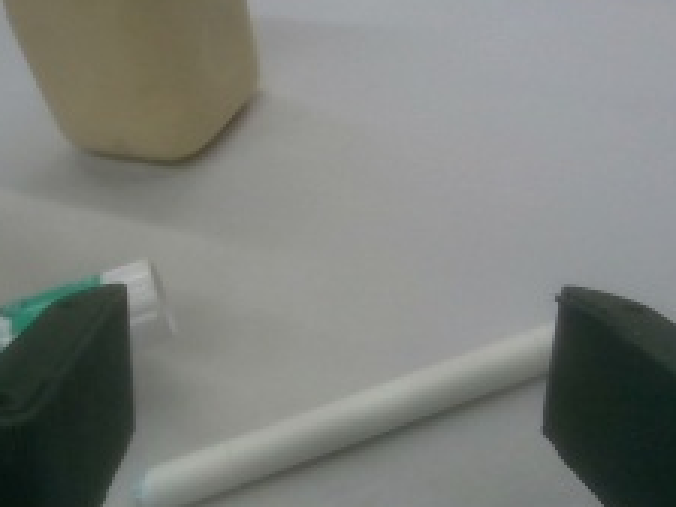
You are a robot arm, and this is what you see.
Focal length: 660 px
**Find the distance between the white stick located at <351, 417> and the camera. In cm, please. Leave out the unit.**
18

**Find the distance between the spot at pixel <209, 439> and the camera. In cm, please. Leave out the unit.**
19

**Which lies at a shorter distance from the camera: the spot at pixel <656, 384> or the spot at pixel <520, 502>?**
spot at pixel <656, 384>

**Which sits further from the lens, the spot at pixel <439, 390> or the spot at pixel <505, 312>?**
spot at pixel <505, 312>

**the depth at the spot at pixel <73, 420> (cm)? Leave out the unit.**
7

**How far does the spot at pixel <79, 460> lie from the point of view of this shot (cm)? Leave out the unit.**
7

